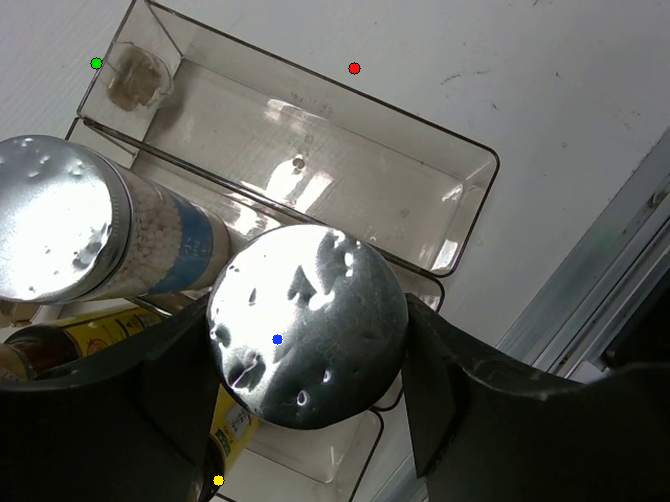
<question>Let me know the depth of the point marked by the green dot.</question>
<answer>Approximately 296mm</answer>
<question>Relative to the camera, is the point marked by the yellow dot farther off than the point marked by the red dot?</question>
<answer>No</answer>
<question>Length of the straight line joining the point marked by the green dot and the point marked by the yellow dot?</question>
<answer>Approximately 292mm</answer>
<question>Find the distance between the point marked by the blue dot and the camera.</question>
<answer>Approximately 106mm</answer>
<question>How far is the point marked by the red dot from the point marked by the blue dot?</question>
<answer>Approximately 245mm</answer>
